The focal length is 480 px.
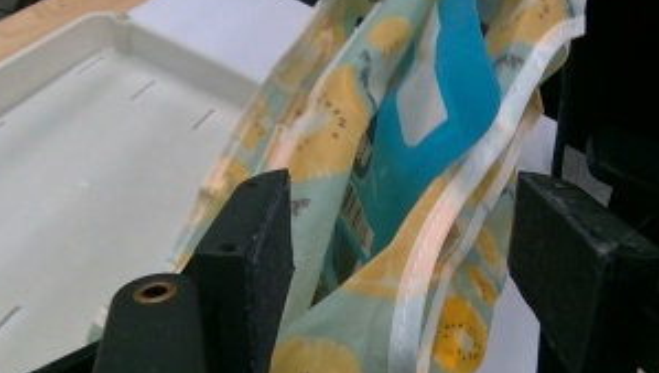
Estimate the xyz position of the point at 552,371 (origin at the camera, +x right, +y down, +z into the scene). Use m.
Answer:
(0.198, 0.164, 0.407)

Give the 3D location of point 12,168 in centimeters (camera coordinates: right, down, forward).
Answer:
(-23.4, -1.3, 36.3)

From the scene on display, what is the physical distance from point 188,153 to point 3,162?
0.133 metres

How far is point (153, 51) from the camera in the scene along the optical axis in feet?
1.530

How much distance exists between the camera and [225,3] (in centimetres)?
58.9

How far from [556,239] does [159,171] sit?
0.362m

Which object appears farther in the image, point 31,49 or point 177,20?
point 177,20

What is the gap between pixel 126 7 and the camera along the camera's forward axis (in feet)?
1.833

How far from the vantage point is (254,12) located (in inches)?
23.24

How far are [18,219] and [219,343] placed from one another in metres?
0.326

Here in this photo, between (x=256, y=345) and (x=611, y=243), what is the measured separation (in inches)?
2.32

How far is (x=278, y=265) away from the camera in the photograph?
92mm

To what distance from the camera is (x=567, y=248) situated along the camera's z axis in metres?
0.080

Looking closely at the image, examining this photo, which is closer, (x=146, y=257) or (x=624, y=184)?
(x=146, y=257)

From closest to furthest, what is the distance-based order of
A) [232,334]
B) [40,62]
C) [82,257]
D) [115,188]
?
[232,334]
[82,257]
[115,188]
[40,62]

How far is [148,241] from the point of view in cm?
35.3

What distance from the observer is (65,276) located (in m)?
0.321

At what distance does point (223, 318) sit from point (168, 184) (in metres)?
0.334

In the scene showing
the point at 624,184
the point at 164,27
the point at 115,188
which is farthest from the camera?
the point at 164,27

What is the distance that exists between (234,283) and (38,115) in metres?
0.402

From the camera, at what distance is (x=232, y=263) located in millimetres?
75

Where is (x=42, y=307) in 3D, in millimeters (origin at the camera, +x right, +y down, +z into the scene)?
(-179, 76, 304)

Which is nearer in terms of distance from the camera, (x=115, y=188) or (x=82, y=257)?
(x=82, y=257)
